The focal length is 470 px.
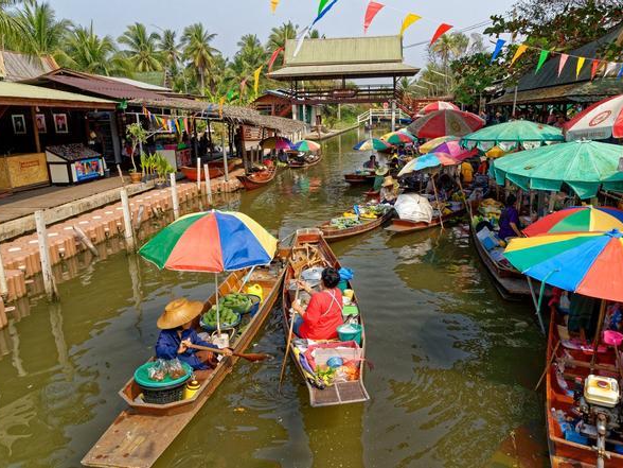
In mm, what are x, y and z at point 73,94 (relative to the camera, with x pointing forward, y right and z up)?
(20107, -10016, 5848)

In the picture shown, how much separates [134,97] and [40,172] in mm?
5337

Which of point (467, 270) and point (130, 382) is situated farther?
point (467, 270)

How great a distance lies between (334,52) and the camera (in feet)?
144

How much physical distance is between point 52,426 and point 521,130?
504 inches

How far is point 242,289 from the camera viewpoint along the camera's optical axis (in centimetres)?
1064

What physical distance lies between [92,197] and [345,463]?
14908mm

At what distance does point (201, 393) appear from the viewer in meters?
6.80

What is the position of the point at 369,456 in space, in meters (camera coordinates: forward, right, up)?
(6.47, 0.79, -3.05)

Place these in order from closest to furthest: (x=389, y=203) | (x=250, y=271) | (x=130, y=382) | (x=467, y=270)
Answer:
(x=130, y=382)
(x=250, y=271)
(x=467, y=270)
(x=389, y=203)

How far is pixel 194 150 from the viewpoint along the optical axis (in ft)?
94.8

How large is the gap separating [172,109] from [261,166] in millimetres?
8677

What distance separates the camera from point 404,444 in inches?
264

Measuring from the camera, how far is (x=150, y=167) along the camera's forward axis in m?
23.1

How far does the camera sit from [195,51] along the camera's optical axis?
2203 inches

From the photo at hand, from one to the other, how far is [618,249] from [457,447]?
340cm

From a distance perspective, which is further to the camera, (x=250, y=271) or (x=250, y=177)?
(x=250, y=177)

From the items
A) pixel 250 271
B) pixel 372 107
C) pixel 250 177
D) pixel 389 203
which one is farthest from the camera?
pixel 372 107

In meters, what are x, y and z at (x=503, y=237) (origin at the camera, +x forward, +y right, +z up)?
(12.52, 5.13, -0.08)

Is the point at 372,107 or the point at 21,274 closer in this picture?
the point at 21,274

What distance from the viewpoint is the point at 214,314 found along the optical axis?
8.85 m

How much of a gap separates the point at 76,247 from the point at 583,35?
17.4 m

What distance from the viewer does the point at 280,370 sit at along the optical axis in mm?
8590
